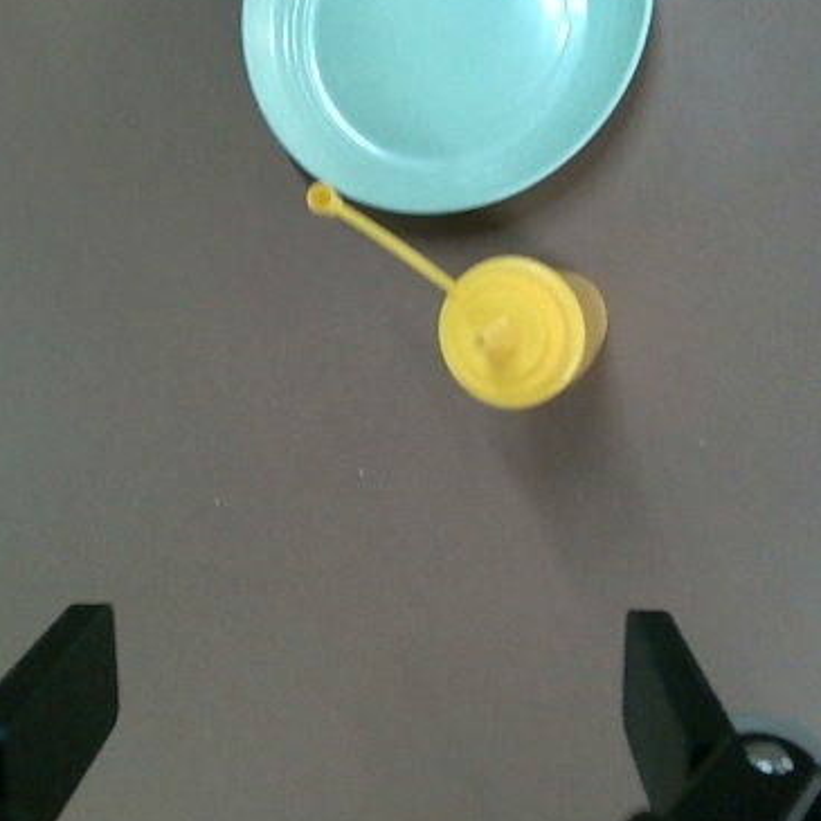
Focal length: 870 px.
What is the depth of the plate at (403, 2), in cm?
42.1
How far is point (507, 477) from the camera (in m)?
0.416
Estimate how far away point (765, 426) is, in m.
0.386
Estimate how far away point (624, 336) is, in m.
0.404
